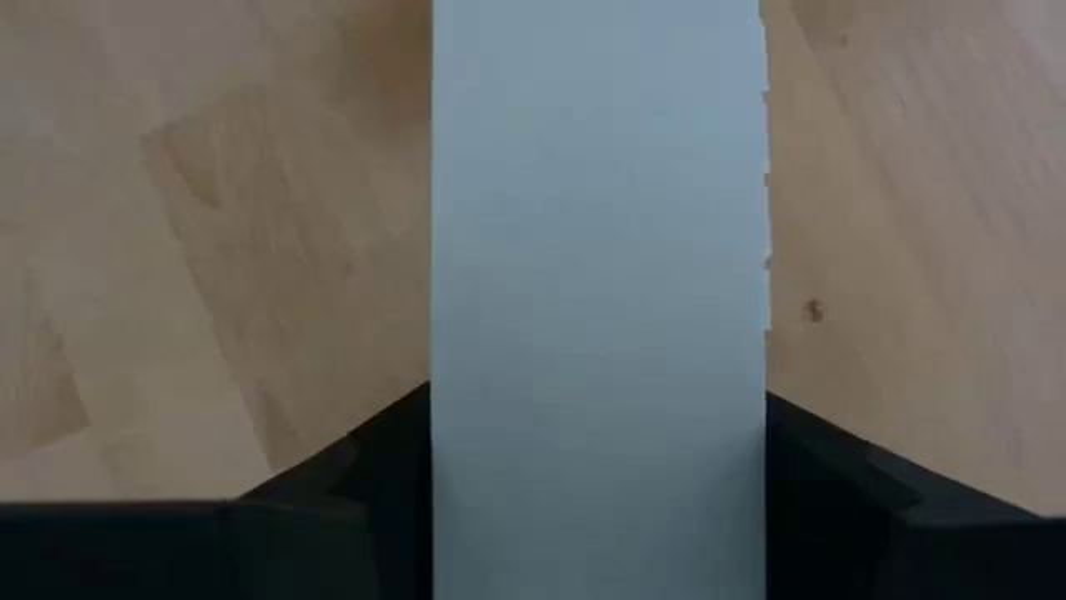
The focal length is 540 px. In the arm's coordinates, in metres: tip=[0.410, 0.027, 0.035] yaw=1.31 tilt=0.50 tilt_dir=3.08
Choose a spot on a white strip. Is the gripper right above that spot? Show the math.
White strip: pixel (602, 244)
Where the gripper would land: (591, 394)
Offset right in the picture: about 0.002 m
Offset up in the picture: about 0.023 m
Picture right, in the arm's axes = (cos(yaw), sin(yaw)) = (cos(1.31), sin(1.31)) = (0.258, 0.966)
Picture up, in the arm's axes = (-sin(yaw), cos(yaw)) = (-0.966, 0.258)
Move = offset right * picture right + offset up * picture up = 0.002 * (0.258, 0.966) + 0.023 * (-0.966, 0.258) = (-0.022, 0.008) m
New position = tip + move = (0.410, 0.027) + (-0.022, 0.008) = (0.388, 0.035) m
Distance to move = sqrt((-0.022)^2 + 0.008^2) = 0.023 m
Lined up (within 0.02 m)? 0.023 >= 0.02, so no
